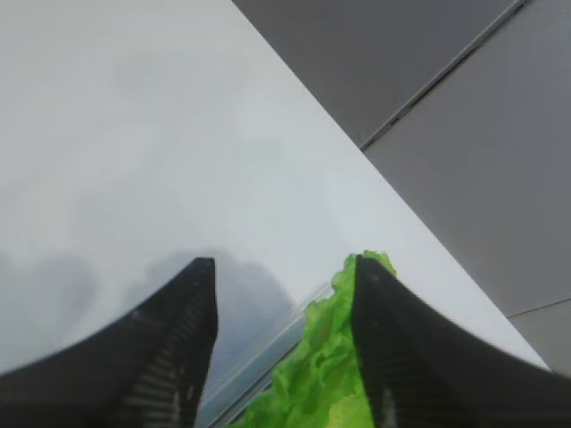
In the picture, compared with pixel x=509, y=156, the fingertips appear lower.
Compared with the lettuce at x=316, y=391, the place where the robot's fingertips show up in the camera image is higher.
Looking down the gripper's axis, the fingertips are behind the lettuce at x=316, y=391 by 0.4 inches.
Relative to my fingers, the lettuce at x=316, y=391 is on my right.
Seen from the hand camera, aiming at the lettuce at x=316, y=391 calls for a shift down.
